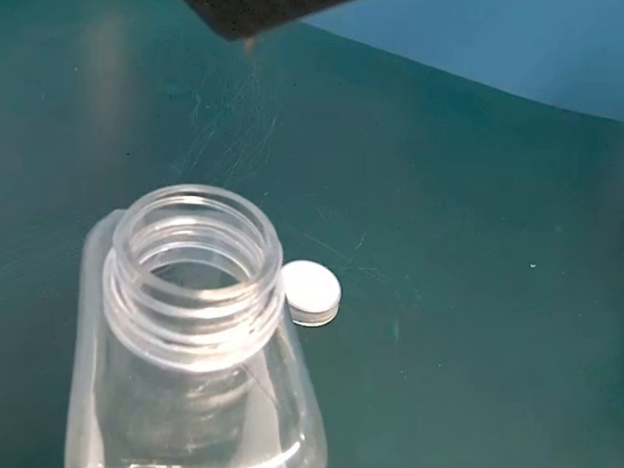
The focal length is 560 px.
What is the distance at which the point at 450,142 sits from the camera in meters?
0.492

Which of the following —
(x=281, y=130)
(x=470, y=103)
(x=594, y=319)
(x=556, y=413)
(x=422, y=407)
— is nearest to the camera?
(x=422, y=407)

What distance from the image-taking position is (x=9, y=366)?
0.249m

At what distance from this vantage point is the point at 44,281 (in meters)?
0.288

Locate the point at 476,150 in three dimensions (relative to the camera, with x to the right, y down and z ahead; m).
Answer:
(0.132, -0.065, 0.492)

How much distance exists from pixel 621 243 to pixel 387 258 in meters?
0.184

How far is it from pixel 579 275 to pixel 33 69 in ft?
1.447

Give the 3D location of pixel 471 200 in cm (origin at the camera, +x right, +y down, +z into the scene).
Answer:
(11.3, -2.3, 43.6)

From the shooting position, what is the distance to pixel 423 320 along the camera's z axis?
1.112 ft

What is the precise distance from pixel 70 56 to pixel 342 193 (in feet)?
0.896

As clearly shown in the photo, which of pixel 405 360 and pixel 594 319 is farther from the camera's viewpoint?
pixel 594 319

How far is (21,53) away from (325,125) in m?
0.274

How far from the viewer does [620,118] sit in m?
0.605

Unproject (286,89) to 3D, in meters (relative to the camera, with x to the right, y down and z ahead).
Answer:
(-0.026, -0.120, 0.497)

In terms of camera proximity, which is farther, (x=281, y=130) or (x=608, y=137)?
(x=608, y=137)

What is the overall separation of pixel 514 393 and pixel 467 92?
330mm

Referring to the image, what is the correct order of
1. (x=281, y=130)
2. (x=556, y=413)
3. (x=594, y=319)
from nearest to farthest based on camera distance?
(x=556, y=413) → (x=594, y=319) → (x=281, y=130)

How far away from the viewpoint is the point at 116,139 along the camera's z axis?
0.394 m

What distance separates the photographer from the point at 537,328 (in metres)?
0.358

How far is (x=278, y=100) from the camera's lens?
481 millimetres

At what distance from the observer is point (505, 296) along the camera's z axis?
0.370 metres

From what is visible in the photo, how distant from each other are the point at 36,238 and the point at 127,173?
8.1 centimetres
